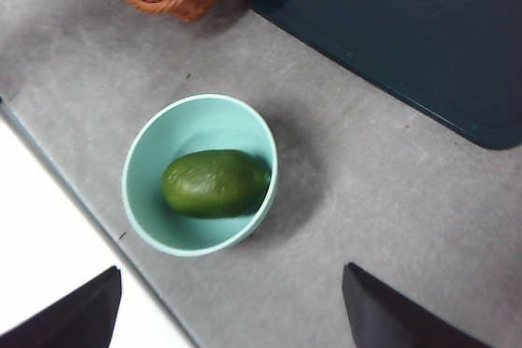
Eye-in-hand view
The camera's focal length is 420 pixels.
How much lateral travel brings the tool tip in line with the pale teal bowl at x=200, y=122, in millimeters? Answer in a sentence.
Seen from the wrist camera, the pale teal bowl at x=200, y=122 is offset from the fingertips by 26 millimeters to the left.

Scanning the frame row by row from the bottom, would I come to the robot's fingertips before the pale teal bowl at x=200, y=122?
Yes.

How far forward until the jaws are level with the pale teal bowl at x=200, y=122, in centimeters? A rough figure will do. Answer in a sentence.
Along the gripper's pointing direction, the pale teal bowl at x=200, y=122 lies ahead of the fingertips by 23 centimeters.

